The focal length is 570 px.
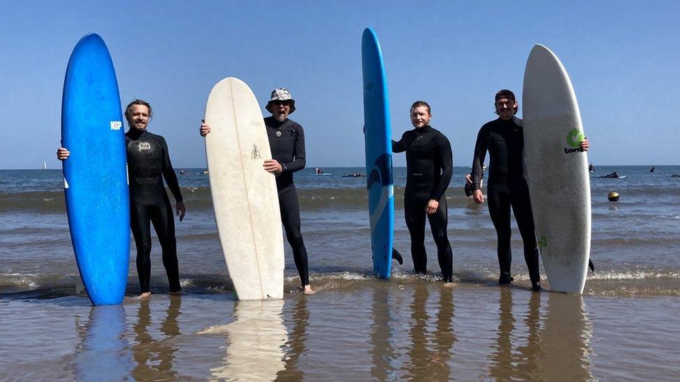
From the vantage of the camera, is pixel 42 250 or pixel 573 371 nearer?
pixel 573 371

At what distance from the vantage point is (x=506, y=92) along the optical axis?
16.1ft

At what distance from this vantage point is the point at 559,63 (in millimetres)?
4797

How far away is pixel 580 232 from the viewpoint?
15.6 feet

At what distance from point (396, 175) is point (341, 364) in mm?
49693

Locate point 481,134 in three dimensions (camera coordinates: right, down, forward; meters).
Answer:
(1.26, -0.50, 5.05)

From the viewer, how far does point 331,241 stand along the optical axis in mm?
8797

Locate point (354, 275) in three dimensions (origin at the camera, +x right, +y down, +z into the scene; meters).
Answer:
(0.15, 0.84, 5.70)

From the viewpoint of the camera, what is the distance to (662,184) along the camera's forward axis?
113 feet

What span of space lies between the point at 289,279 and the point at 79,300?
1882 mm

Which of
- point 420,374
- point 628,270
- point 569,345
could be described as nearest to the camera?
point 420,374

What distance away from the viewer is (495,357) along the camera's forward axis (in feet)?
9.45

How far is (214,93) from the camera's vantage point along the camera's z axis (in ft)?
15.4

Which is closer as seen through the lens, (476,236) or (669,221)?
(476,236)

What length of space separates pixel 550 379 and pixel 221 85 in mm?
3360

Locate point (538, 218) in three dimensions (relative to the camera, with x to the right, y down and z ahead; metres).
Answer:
(1.69, 0.24, 4.84)

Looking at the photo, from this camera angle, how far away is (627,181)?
1526 inches

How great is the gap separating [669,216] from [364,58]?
32.6ft

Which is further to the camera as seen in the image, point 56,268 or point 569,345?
point 56,268

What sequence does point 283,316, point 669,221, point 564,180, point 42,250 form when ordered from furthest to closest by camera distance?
point 669,221 → point 42,250 → point 564,180 → point 283,316

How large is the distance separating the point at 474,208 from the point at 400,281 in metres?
10.3

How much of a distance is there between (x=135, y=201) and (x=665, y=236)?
789 cm

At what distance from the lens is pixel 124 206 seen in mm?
4578
